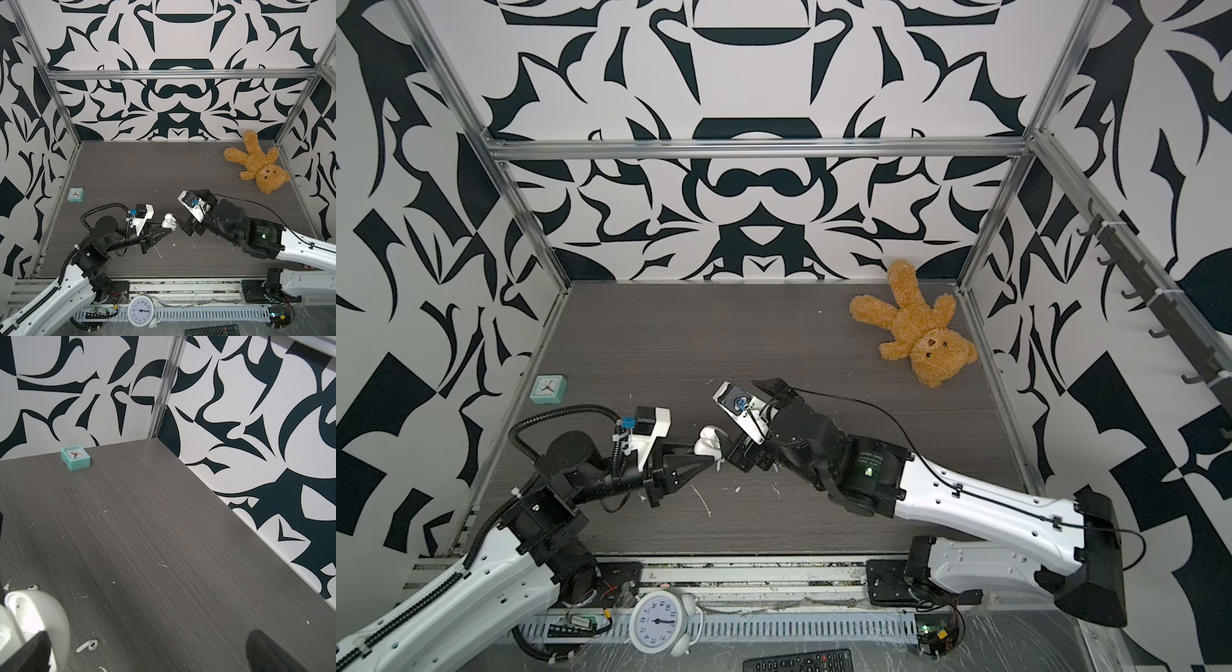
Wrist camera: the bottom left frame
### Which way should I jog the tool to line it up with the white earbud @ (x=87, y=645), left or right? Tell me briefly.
The white earbud @ (x=87, y=645) lies to the gripper's left.

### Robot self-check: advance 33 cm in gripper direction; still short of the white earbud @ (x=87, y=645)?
No.

